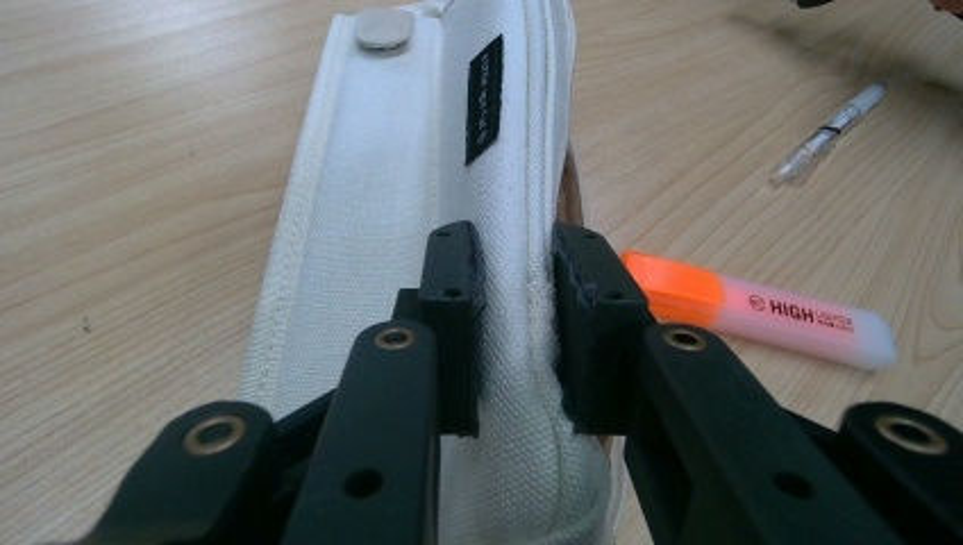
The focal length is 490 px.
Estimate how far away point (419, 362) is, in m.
0.07
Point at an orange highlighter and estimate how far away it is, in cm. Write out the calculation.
Pixel: (761, 312)
Endpoints: (750, 338), (763, 288)
Size in pixels = sqrt((763 - 750)^2 + (338 - 288)^2) = 52 px
Real size: about 2.2 cm
Distance = focal length * real size / size in pixels = 490 * 2.2 / 52 = 20.7 cm
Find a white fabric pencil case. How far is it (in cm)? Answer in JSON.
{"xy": [387, 171], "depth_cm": 19.8}
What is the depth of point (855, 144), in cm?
29.3
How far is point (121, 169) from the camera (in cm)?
19.1
